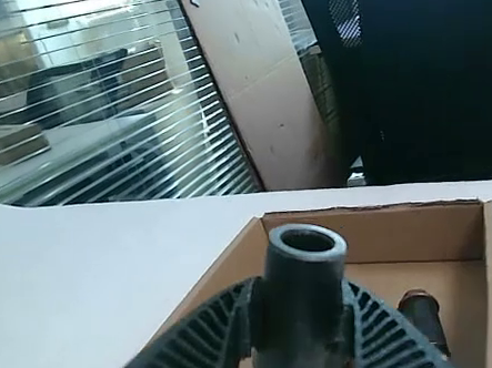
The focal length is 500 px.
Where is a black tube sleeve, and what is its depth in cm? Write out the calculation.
Pixel: (302, 334)
Opposite edges: (260, 303), (342, 312)
Size in the image = √((342 − 260)² + (312 − 303)²) = 82 px
Actual size ≈ 2.0 cm
Depth = focal length × actual size / size in the image = 500 × 2.0 / 82 = 12.2 cm
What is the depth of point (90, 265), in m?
0.459
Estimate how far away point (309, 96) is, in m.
1.542
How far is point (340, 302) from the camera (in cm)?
12.2
